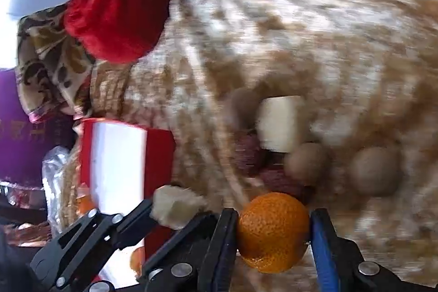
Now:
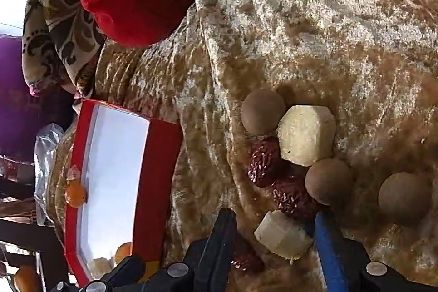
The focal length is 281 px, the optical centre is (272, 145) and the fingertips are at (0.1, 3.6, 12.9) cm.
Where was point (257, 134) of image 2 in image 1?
[241, 129]
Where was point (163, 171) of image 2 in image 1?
[162, 176]
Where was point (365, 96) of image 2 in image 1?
[332, 81]
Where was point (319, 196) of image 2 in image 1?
[302, 178]
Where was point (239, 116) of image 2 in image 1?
[224, 115]
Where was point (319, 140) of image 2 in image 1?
[295, 127]
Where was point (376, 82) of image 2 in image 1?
[339, 66]
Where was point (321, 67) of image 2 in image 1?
[289, 60]
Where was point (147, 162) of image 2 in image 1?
[148, 170]
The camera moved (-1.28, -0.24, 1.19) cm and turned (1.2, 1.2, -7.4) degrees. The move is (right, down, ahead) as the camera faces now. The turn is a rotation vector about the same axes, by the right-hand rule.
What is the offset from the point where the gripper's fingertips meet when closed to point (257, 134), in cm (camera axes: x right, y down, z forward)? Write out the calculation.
Match in image 1: (241, 129)
Lens distortion: small
With the camera's turn undone = (241, 129) rotated by (-1.2, -1.2, 7.4) degrees = (237, 131)
Parallax in x = 237 − 257 = -20 px
Pixels from centre = 237 − 272 = -35 px
Depth = (focal length × move right − pixels from centre × move ahead) / parallax = (281 × (-1.28) − (-35) × 1.19) / (-20) = (-359.68 − (-41.65)) / (-20) = -318.03 / (-20) = 15.9 cm
Right of the camera = (x − centre x) × depth / focal length = (257 − 272) × 15.9 / 281 = -0.8 cm
Down from the camera = (y − centre y) × depth / focal length = (134 − 145) × 15.9 / 281 = -0.6 cm
Offset = (right, down, depth) − fingertips = (-0.8, -0.6, 15.9) − (0.1, 3.6, 12.9) = (-0.9, -4.2, 3.0) cm
Would the fingertips close on that exact spot? no
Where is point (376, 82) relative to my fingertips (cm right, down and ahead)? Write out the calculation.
Match in image 1: (339, 66)
Lens distortion: too large to triangulate
Estimated depth ≈ 11.8 cm
Right of the camera ≈ 4.6 cm
Down from the camera ≈ -2.8 cm
Offset = (right, down, depth) − fingertips = (4.6, -2.8, 11.8) − (0.1, 3.6, 12.9) = (4.5, -6.4, -1.1) cm
Would the fingertips close on that exact spot? no
